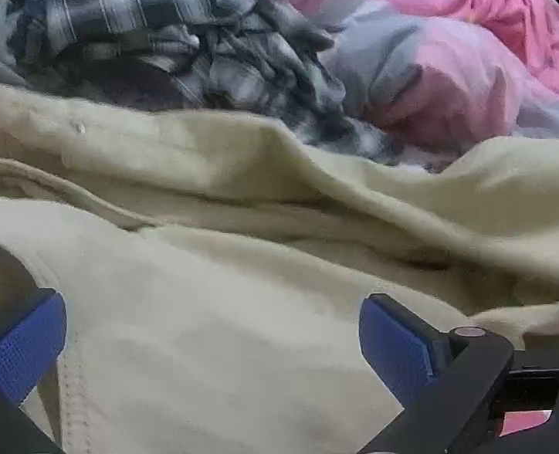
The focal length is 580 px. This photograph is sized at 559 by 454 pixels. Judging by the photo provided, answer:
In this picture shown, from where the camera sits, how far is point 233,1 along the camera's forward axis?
0.523 m

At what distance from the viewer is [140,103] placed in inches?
20.27

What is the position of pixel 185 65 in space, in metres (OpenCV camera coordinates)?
(-0.082, -0.143, 0.495)

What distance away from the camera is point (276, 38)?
536 mm

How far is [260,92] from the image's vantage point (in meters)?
0.514

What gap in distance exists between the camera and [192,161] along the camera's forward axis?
327 mm

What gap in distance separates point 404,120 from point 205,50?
10.53 inches

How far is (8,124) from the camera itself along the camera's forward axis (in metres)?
0.334

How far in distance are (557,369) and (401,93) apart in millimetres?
559

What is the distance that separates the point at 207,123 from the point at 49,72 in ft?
0.814

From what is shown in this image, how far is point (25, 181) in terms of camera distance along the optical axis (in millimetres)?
311

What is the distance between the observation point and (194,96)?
49.4 cm

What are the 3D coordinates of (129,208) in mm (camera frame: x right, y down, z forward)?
(-86, -10, 324)

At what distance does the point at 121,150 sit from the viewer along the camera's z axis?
322mm

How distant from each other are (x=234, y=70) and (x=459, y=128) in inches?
11.58

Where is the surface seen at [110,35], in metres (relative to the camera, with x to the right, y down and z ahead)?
(-0.146, -0.166, 0.469)
